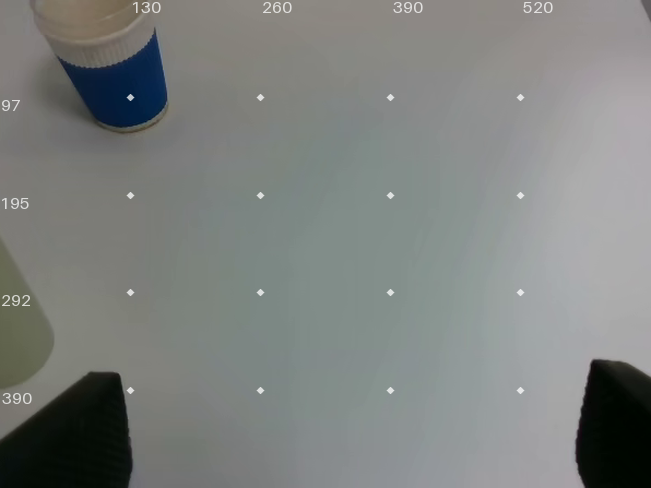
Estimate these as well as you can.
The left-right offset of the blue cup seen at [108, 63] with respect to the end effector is 0.149 m left.
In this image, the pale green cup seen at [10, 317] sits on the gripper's left.
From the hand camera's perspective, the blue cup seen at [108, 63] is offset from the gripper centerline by 0.031 m up.
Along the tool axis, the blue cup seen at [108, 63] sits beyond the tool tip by 0.345 m.
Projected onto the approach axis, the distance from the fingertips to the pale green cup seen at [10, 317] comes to 0.208 m.
